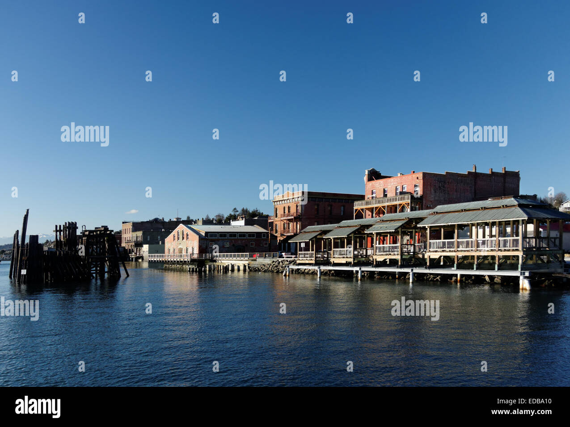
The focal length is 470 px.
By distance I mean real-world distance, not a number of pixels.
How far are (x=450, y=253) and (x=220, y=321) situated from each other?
27278mm

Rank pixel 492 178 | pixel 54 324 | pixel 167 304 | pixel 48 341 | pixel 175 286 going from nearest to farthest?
pixel 48 341, pixel 54 324, pixel 167 304, pixel 175 286, pixel 492 178

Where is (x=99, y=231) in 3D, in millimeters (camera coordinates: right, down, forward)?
(-26807, 2616, 67912)

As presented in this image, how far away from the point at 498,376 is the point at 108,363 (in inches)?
584

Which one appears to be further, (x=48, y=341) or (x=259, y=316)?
(x=259, y=316)

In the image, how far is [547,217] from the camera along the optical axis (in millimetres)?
39291

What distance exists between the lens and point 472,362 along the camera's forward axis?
18.1m

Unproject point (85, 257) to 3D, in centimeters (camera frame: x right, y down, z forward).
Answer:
(-2766, 618, 6535)

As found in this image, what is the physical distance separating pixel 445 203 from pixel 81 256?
51556 millimetres

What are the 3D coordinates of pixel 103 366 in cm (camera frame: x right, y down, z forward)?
(-721, 608, 1871)

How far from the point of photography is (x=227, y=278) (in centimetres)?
6772

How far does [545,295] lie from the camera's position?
34.8 metres

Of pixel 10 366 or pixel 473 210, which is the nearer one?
pixel 10 366

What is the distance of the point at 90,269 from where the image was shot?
224 ft

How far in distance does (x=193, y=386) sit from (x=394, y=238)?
5368cm

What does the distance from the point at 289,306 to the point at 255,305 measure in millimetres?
2673

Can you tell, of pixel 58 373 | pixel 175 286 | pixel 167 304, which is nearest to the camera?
pixel 58 373

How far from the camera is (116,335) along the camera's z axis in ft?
80.5

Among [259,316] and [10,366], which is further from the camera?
[259,316]

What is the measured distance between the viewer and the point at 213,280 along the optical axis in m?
63.2

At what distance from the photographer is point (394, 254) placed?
54.1 metres

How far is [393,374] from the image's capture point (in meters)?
16.9
